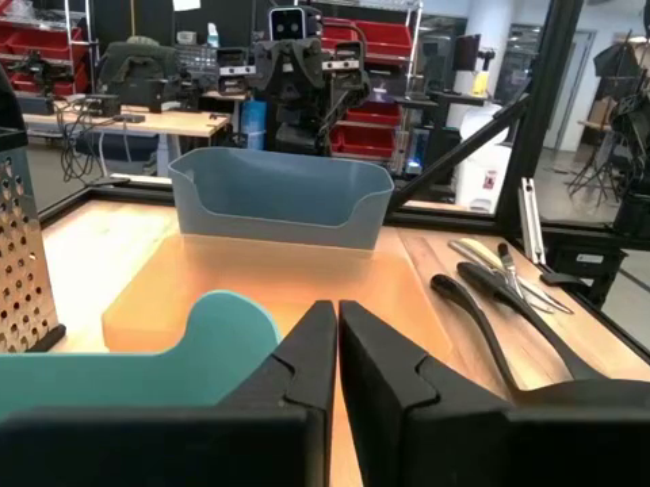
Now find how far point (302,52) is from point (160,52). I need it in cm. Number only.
278.4
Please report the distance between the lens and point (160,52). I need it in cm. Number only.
284.1
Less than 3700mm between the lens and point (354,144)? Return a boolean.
False
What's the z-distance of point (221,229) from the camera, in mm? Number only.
508
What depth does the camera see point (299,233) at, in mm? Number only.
506
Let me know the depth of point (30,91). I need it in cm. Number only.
238.7
